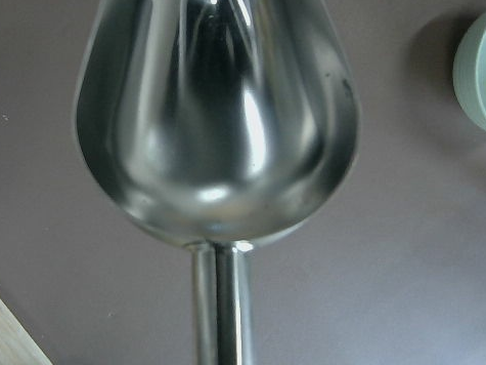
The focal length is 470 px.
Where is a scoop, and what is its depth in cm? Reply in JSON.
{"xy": [218, 111], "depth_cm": 13.1}
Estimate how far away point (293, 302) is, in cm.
45.4
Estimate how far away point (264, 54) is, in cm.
13.5
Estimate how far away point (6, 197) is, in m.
0.387
